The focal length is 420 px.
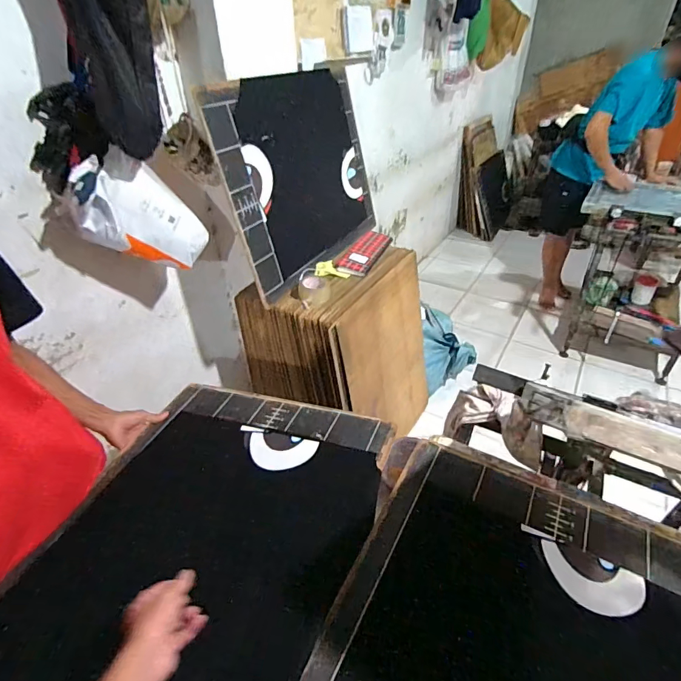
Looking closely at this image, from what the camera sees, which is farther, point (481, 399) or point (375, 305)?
point (375, 305)

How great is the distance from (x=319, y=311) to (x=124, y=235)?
0.561 meters

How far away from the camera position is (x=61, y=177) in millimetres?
1006

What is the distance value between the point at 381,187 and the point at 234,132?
4.774 feet

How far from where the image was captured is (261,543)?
30.69 inches

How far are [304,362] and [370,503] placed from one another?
0.697 meters

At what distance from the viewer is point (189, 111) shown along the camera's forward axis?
1192 millimetres

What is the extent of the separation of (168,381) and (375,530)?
1.004m

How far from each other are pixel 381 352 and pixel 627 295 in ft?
5.819

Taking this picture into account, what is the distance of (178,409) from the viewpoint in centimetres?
107.4

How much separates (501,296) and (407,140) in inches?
45.47

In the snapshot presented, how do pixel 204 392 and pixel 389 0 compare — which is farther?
pixel 389 0

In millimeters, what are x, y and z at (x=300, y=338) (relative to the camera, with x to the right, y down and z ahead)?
(-129, -7, 1362)

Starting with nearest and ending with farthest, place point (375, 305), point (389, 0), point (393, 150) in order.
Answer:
point (375, 305) → point (389, 0) → point (393, 150)

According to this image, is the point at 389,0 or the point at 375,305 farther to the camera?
the point at 389,0

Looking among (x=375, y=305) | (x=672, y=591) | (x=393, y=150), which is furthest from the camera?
(x=393, y=150)

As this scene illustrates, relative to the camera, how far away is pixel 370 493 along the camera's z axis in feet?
2.666

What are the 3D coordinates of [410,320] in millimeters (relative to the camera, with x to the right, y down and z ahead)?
(295, -83, 1739)

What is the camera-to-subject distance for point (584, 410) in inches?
15.71

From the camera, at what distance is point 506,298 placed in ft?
8.934

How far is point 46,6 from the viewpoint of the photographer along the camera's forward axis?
92.2cm

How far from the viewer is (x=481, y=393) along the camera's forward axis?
1015 millimetres

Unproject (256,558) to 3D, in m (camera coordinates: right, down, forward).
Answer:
(-0.152, 0.398, 0.759)
